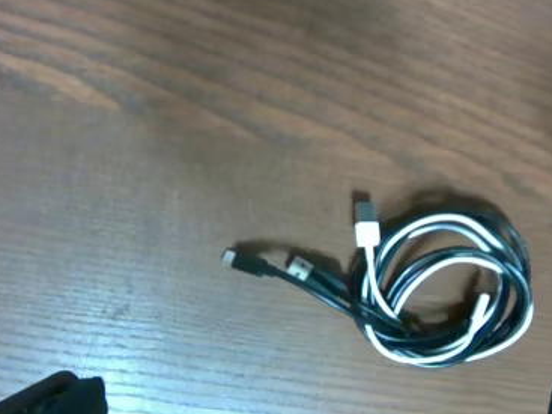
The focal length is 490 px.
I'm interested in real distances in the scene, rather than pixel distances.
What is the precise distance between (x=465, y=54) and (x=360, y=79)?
0.248 ft

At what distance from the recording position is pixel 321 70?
29.3cm

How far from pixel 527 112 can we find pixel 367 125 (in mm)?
117

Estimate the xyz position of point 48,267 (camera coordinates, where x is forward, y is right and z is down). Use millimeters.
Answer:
(268, -118, 32)

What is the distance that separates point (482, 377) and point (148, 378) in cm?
21.5

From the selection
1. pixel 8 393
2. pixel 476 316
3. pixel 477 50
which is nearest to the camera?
pixel 8 393

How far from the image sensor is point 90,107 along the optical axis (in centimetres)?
27.1

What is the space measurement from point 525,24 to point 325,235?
0.199 metres

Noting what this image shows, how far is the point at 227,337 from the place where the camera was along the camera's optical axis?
0.933 ft

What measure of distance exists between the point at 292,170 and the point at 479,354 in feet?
0.541

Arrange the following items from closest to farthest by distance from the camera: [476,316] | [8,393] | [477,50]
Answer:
[8,393], [476,316], [477,50]

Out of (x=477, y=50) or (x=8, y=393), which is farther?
(x=477, y=50)

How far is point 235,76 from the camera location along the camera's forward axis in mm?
284

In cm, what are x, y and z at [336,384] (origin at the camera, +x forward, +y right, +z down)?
(29.6, 3.7, 11.0)

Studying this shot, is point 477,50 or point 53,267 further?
point 477,50

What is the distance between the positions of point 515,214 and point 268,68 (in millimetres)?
189

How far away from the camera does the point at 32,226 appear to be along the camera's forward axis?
0.267 meters

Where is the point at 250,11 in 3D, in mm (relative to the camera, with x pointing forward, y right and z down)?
(286, -14, -111)

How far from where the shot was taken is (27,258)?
26.6cm

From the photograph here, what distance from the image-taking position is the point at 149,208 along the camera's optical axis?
27.7 cm

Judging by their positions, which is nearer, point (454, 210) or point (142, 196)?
point (142, 196)

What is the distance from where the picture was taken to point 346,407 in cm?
29.7

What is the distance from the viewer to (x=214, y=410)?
283 millimetres
